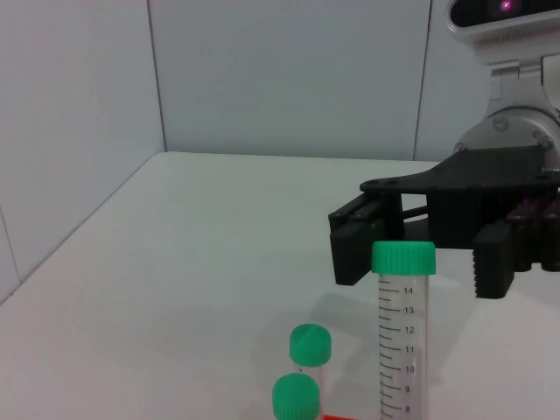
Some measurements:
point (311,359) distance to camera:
25.7 centimetres
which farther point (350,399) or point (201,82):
point (201,82)
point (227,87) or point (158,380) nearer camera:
point (158,380)
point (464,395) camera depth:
38.7 centimetres
